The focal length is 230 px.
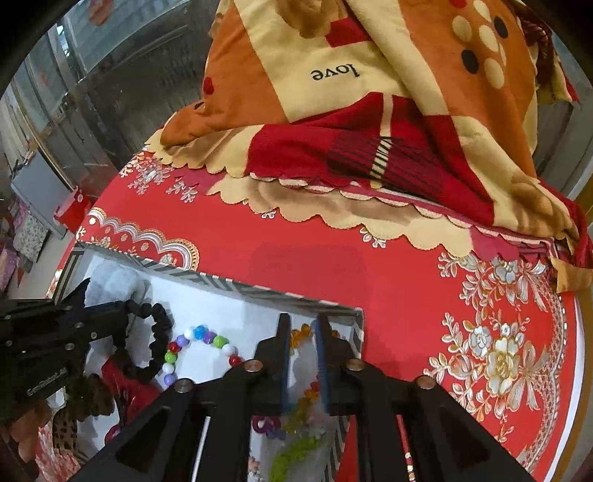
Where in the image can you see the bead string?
[300,419]

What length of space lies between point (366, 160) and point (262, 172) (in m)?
0.108

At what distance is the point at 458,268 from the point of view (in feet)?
0.556

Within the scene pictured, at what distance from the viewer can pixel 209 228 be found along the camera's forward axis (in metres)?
0.211

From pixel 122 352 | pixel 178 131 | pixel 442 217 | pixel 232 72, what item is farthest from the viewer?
pixel 178 131

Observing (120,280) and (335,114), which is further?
(335,114)

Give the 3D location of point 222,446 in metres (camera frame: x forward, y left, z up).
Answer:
(0.041, 0.019, -0.046)

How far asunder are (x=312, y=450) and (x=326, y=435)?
1.5 cm

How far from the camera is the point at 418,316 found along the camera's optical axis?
15.6cm

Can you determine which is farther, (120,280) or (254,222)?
(254,222)

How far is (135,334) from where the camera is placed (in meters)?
0.160

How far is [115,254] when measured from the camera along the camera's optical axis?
0.171m

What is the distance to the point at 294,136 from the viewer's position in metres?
0.212

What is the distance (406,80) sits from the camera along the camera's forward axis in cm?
16.8

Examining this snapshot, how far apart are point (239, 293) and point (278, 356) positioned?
3.01 inches

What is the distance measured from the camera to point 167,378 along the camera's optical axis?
137 millimetres

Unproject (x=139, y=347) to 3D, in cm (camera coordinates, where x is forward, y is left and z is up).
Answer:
(15.5, 13.9, -7.4)

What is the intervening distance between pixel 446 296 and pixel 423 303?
24 mm
